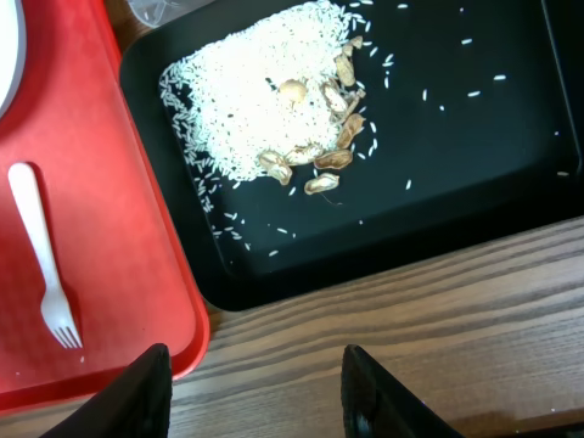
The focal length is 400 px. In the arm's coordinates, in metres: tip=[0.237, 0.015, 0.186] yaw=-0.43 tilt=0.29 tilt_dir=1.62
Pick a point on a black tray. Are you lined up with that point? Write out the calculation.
Black tray: pixel (520, 159)
Going straight down, the gripper lands at: (293, 222)
Gap right in the picture: about 0.146 m
Gap up in the picture: about 0.047 m
Picture right, in the arm's axes = (cos(yaw), sin(yaw)) = (cos(-0.43), sin(-0.43)) = (0.909, -0.417)
Picture up, in the arm's axes = (-sin(yaw), cos(yaw)) = (0.417, 0.909)
Move = gap right * picture right + gap up * picture up = 0.146 * (0.909, -0.417) + 0.047 * (0.417, 0.909) = (0.152, -0.018) m
New position = tip + move = (0.237, 0.015) + (0.152, -0.018) = (0.389, -0.003) m
Length of the move = sqrt(0.152^2 + (-0.018)^2) = 0.153 m
Lined up (within 0.02 m)? 0.153 >= 0.02, so no
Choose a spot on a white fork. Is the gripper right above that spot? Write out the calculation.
White fork: pixel (55, 305)
Going straight down, the gripper lands at: (293, 222)
Gap right in the picture: about -0.194 m
Gap up in the picture: about -0.076 m
Picture right, in the arm's axes = (cos(yaw), sin(yaw)) = (cos(-0.43), sin(-0.43)) = (0.909, -0.417)
Picture up, in the arm's axes = (-sin(yaw), cos(yaw)) = (0.417, 0.909)
Move = gap right * picture right + gap up * picture up = -0.194 * (0.909, -0.417) + (-0.076) * (0.417, 0.909) = (-0.208, 0.012) m
New position = tip + move = (0.237, 0.015) + (-0.208, 0.012) = (0.029, 0.027) m
Length of the move = sqrt((-0.208)^2 + 0.012^2) = 0.208 m
Lined up (within 0.02 m)? 0.208 >= 0.02, so no
